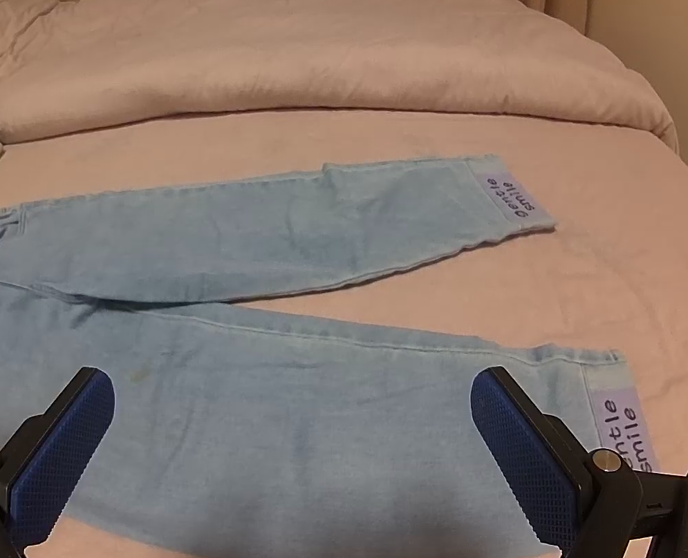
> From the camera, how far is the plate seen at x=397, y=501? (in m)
no plate in this image
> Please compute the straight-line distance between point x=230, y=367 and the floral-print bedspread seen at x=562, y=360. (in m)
no floral-print bedspread visible
